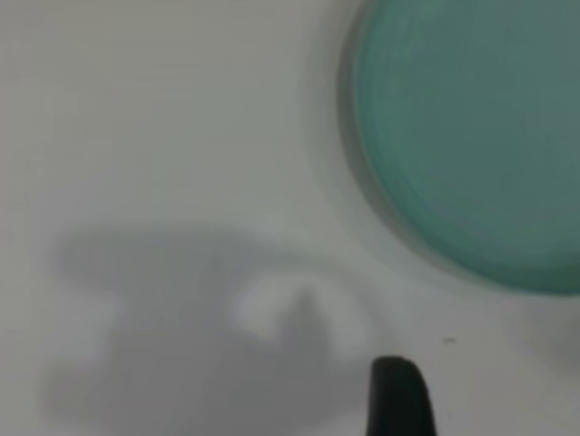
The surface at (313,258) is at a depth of 15.1 in.
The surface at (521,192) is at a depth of 15.6 in.
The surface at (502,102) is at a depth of 15.7 in.
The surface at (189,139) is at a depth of 15.0 in.
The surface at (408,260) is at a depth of 15.3 in.
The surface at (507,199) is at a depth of 15.5 in.
